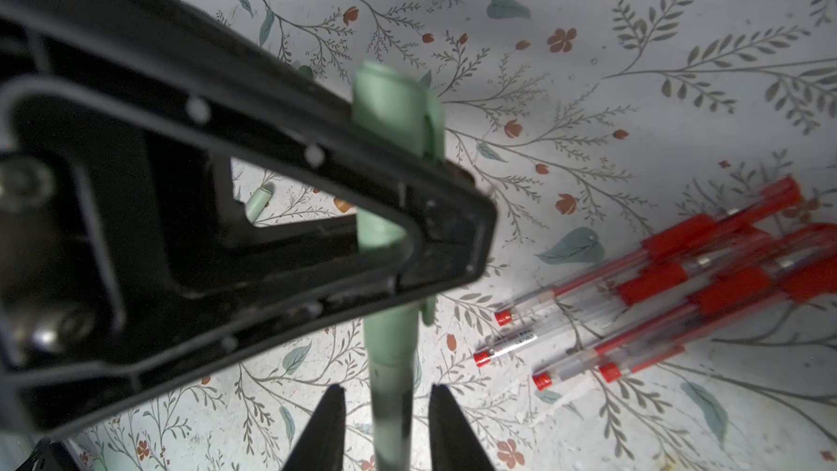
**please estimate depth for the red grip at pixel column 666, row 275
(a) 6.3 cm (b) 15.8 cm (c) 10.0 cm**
(b)

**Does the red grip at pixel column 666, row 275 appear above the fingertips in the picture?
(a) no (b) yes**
(b)

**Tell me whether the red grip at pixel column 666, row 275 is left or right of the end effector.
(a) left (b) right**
(b)

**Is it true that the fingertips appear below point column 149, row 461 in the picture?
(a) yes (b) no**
(b)

